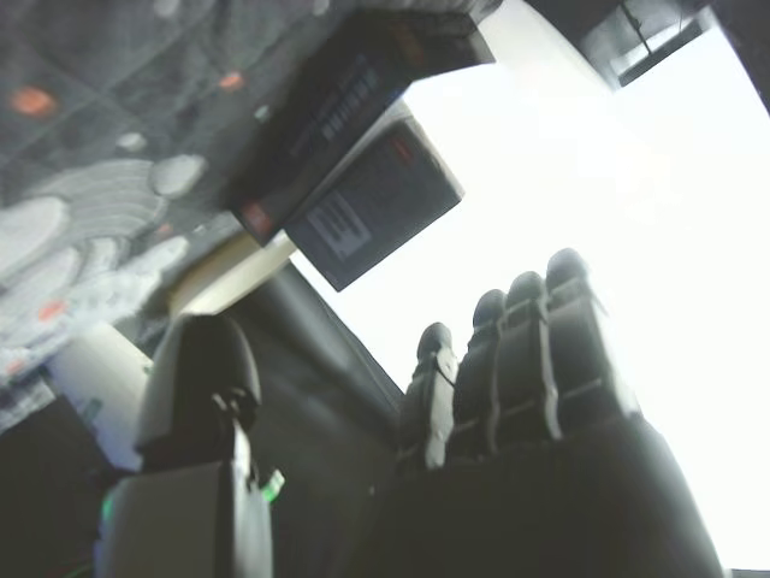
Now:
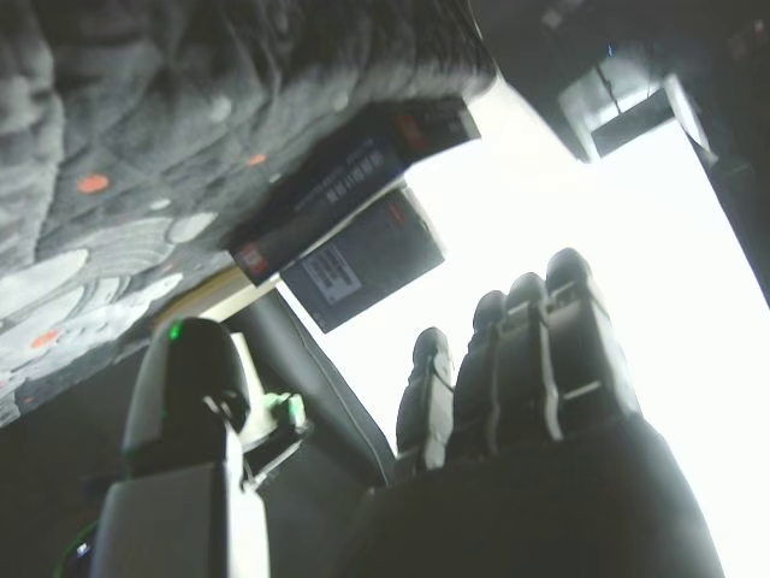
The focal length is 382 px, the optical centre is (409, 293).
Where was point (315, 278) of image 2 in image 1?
[323, 232]
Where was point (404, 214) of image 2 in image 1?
[412, 152]
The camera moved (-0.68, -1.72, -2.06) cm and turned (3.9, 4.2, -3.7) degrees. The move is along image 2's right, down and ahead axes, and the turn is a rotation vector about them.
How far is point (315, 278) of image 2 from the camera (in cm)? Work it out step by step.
In image 1: (323, 232)
Lens distortion: small
Corrected for the turn = (323, 232) rotated by (-3.9, -4.2, 3.7) degrees = (297, 251)
Disparity in y = 251 - 278 = -27 px
Pixels from centre = 251 - 293 = -42 px
Depth = (focal length * move down - pixels from centre * move ahead) / disparity = (382 * (-1.72) - (-42) * (-2.06)) / (-27) = (-657.04 - 86.52) / (-27) = -743.56 / (-27) = 27.5 cm
